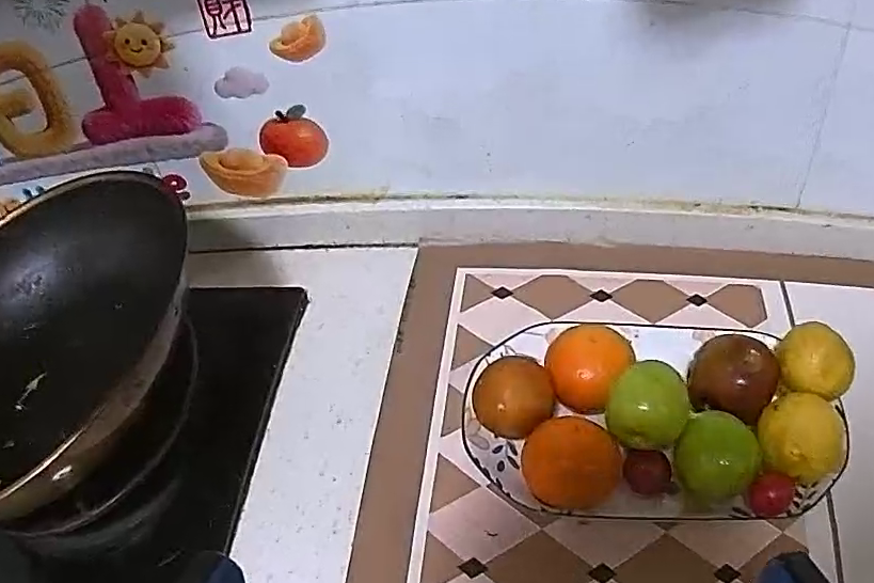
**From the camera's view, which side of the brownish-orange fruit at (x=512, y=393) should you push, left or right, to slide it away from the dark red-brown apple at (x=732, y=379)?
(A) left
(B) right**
B

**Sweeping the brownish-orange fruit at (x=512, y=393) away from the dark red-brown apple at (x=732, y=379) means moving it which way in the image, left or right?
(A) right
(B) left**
B

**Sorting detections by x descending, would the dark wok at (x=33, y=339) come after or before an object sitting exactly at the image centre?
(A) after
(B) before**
A

